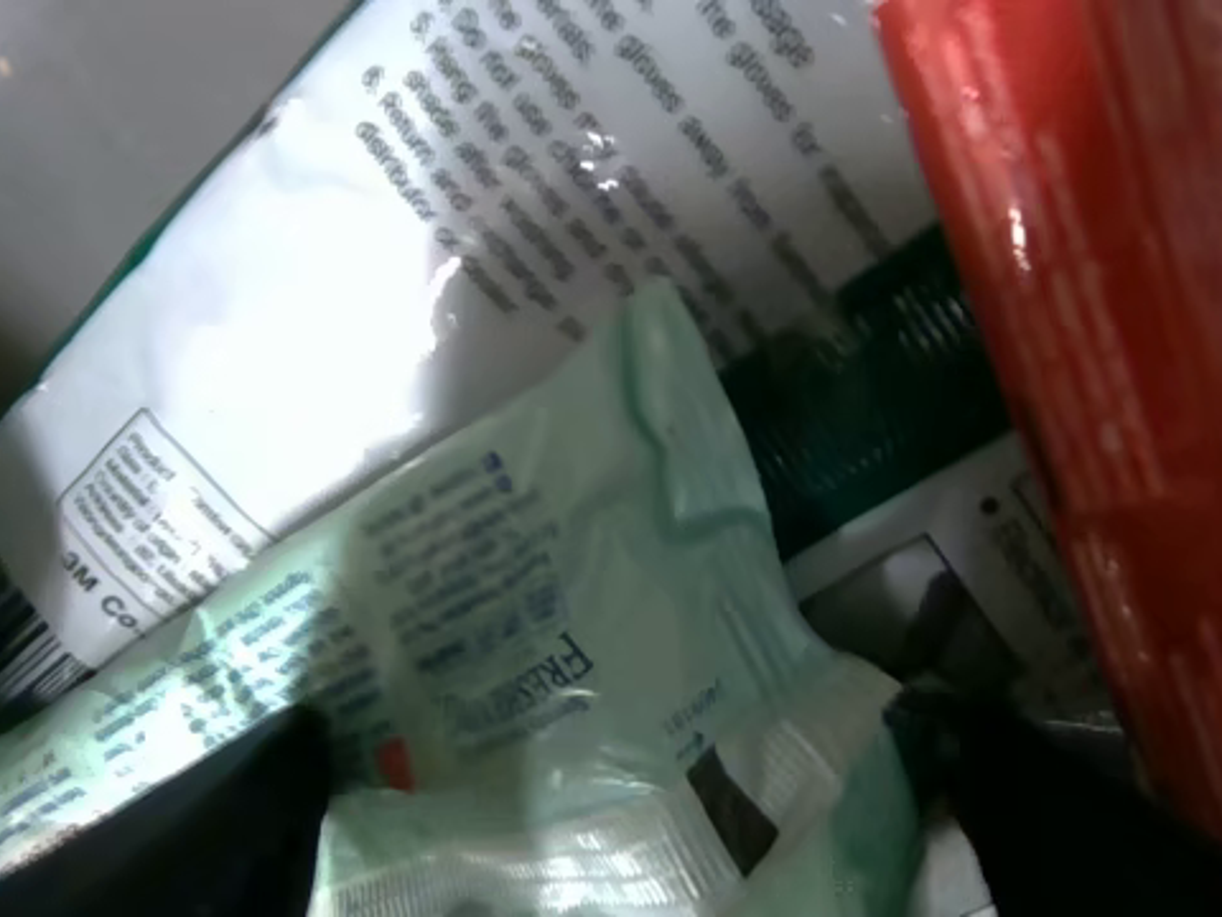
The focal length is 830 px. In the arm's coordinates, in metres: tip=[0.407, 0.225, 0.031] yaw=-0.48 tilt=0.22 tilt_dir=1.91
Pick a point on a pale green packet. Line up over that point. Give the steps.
Pale green packet: pixel (558, 663)
Spot straight below the gripper: (632, 752)
Gap right in the picture ≈ -0.005 m
Gap up in the picture ≈ 0.019 m
Picture right, in the arm's axes = (cos(yaw), sin(yaw)) = (cos(-0.48), sin(-0.48)) = (0.887, -0.462)
Picture up, in the arm's axes = (-sin(yaw), cos(yaw)) = (0.462, 0.887)
Move = gap right · picture right + gap up · picture up = -0.005 · (0.887, -0.462) + 0.019 · (0.462, 0.887) = (0.004, 0.019) m
Goal = tip + move = (0.407, 0.225) + (0.004, 0.019) = (0.411, 0.244) m
Distance to move = √(0.004² + 0.019²) = 0.019 m
Lined up already (within 0.02 m)? 0.019 < 0.02, so yes
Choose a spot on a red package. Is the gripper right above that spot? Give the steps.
Red package: pixel (1169, 383)
Spot straight below the gripper: (632, 752)
Gap right in the picture ≈ 0.044 m
Gap up in the picture ≈ 0.048 m
Picture right, in the arm's axes = (cos(yaw), sin(yaw)) = (cos(-0.48), sin(-0.48)) = (0.887, -0.462)
Picture up, in the arm's axes = (-sin(yaw), cos(yaw)) = (0.462, 0.887)
Move = gap right · picture right + gap up · picture up = 0.044 · (0.887, -0.462) + 0.048 · (0.462, 0.887) = (0.061, 0.022) m
Goal = tip + move = (0.407, 0.225) + (0.061, 0.022) = (0.468, 0.247) m
Distance to move = √(0.061² + 0.022²) = 0.065 m
Lined up (within 0.02 m)? 0.065 ≥ 0.02, so no
